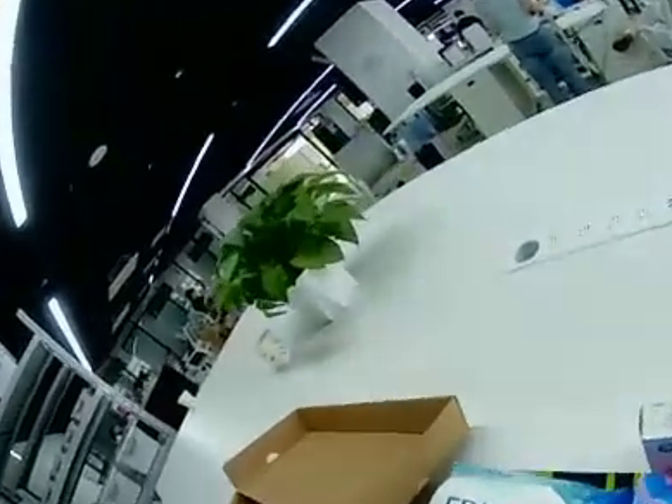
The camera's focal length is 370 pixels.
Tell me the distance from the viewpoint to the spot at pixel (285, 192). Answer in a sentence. That's 731 mm.
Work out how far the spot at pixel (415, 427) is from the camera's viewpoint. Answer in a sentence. The depth is 342 mm.
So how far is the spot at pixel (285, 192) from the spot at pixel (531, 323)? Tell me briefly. Approximately 531 mm.
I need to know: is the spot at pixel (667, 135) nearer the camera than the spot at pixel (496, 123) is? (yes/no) yes
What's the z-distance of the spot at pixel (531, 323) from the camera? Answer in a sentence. It's about 349 mm away.
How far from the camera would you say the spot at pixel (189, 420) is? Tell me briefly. Roughly 1379 mm from the viewpoint.
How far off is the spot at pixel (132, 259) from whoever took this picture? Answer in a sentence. The camera is 5242 mm from the spot at pixel (132, 259).
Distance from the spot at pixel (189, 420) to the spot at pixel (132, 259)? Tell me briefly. 4726 mm
